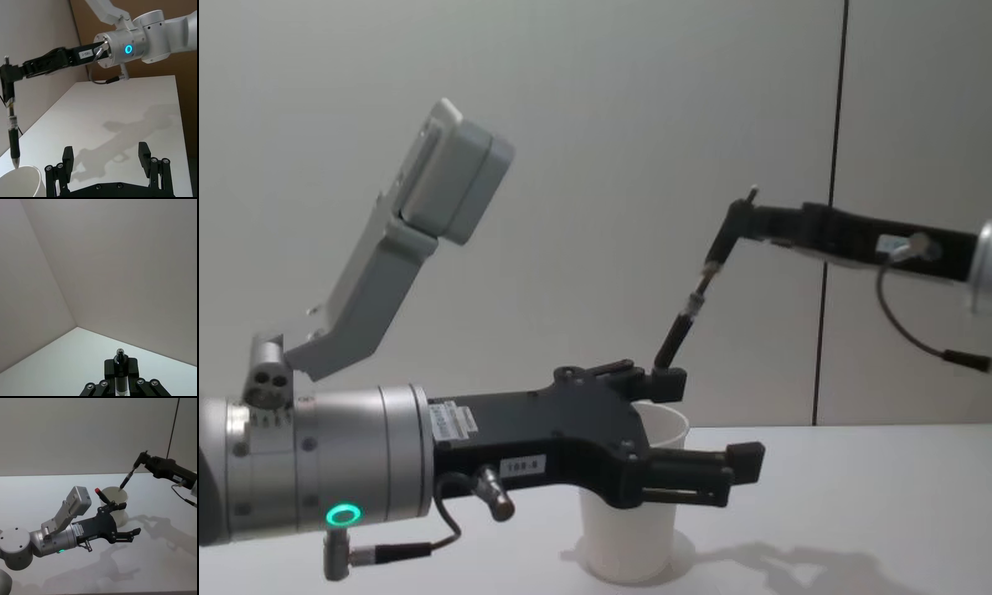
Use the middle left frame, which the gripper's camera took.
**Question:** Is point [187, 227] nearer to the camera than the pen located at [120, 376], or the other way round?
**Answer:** The pen located at [120, 376].

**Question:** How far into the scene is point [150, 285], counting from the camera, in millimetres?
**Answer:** Approx. 494 mm.

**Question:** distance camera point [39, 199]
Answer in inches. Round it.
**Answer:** Approx. 29 in.

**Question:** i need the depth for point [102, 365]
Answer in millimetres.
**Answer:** Approx. 646 mm.

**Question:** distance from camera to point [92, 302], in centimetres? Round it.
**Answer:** Approx. 78 cm.

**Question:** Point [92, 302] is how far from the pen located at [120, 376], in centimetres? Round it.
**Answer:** Approx. 63 cm.

